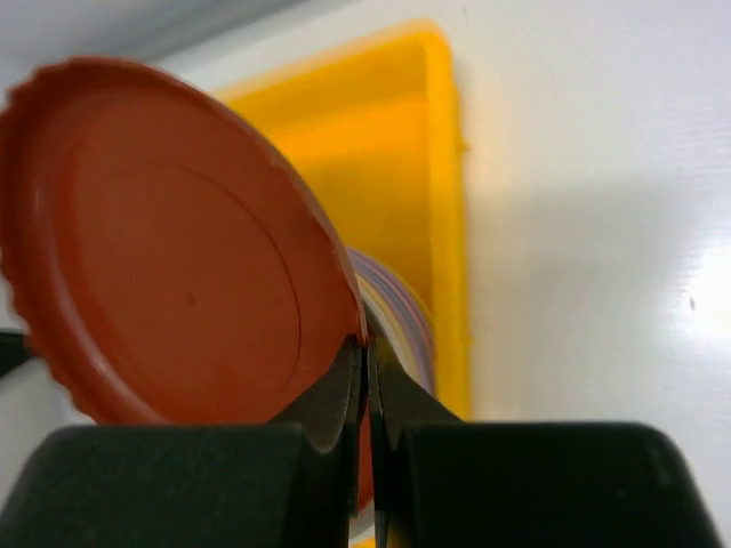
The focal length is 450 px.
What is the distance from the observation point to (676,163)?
23.8 centimetres

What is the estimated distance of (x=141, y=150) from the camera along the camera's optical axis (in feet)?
0.53

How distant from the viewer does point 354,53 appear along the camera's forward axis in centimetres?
28.2

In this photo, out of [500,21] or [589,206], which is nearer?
[589,206]

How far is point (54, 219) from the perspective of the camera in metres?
0.19

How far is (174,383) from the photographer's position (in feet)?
0.66

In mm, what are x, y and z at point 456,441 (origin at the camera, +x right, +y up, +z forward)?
(6, -12, 33)

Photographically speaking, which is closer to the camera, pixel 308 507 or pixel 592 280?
pixel 308 507

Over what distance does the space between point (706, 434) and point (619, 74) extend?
7.94 inches

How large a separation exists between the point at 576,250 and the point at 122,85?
0.24 metres

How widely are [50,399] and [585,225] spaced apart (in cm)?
74.7

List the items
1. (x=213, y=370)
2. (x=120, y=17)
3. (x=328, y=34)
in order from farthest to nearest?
(x=120, y=17) → (x=328, y=34) → (x=213, y=370)

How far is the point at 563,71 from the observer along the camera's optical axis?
0.875 ft

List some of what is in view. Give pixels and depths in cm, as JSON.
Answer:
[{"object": "red-brown plate", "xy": [171, 251], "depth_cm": 17.6}]

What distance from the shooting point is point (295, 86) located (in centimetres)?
31.9

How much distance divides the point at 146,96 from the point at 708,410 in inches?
11.64

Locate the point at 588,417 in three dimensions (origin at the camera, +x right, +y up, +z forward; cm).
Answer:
(12.7, -8.2, 26.5)

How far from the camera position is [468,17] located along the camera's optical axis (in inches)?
11.68
